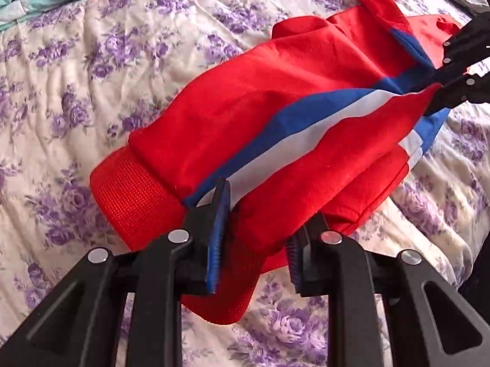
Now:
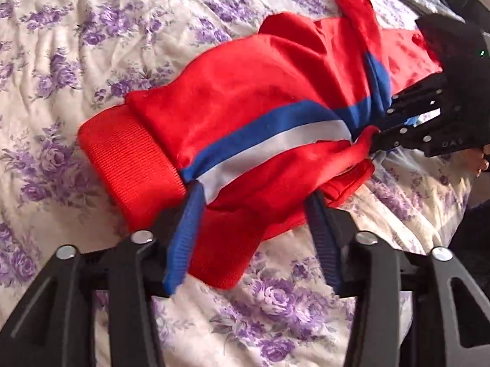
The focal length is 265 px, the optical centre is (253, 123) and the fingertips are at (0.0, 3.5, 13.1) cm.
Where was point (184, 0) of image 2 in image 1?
[191, 15]
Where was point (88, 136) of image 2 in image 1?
[95, 182]
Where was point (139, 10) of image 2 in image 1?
[144, 35]
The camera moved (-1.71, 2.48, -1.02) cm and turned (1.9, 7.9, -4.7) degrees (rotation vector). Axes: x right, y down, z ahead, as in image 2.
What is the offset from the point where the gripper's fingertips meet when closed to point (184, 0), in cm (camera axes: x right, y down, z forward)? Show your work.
Match in image 1: (191, 15)
Lens distortion: too large to triangulate
Depth by eye: about 27.9 cm
Right of the camera: about -8.1 cm
Down from the camera: about -14.5 cm
From the fingertips = (right, down, depth) - fingertips = (-8.1, -14.5, 27.9) - (0.0, 3.5, 13.1) = (-8.1, -18.0, 14.8) cm
Between the fingers? no
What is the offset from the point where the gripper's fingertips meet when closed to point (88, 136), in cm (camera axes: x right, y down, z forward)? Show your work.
Match in image 1: (95, 182)
Lens distortion: noticeable, but triangulation still works here
With the camera's turn undone = (95, 182) rotated by (-1.9, -7.9, 4.7) degrees = (34, 182)
Disparity in x = 34 - 88 = -54 px
Pixels from centre = 34 - 253 = -219 px
Depth = (focal length * move right - pixels from centre * move ahead) / disparity = (265 * (-1.71) - (-219) * (-1.02)) / (-54) = (-453.15 - 223.38) / (-54) = -676.53 / (-54) = 12.5 cm
Right of the camera: about -9.1 cm
Down from the camera: about 0.7 cm
From the fingertips = (right, down, depth) - fingertips = (-9.1, 0.7, 12.5) - (0.0, 3.5, 13.1) = (-9.1, -2.8, -0.6) cm
Between the fingers? no
